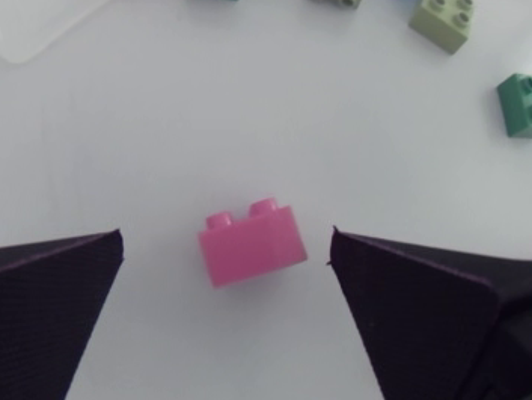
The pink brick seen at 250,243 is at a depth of 4 inches.
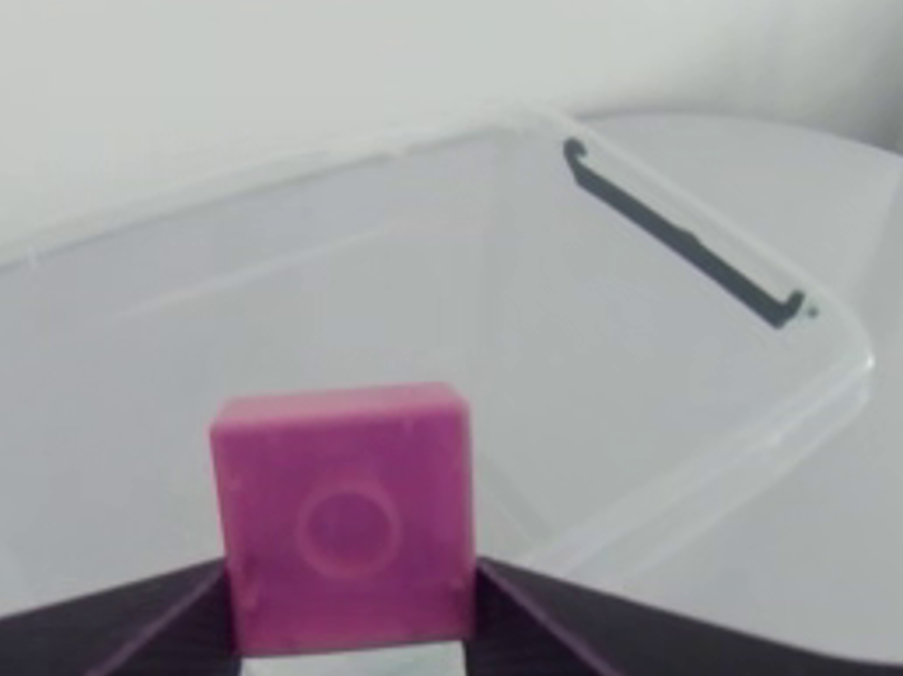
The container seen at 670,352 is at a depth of 12 inches.
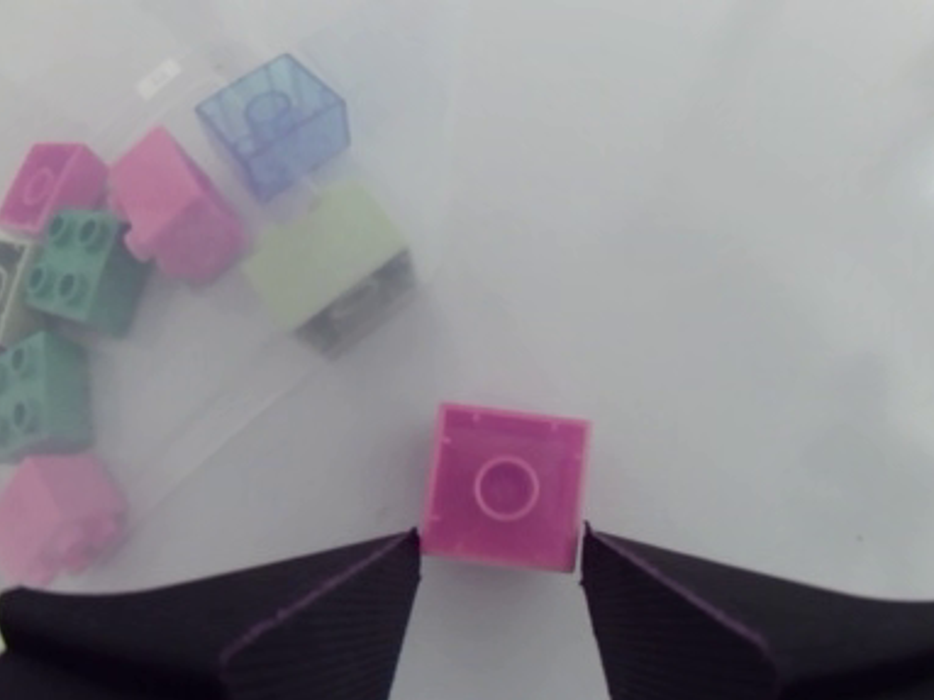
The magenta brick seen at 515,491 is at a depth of 4 inches.
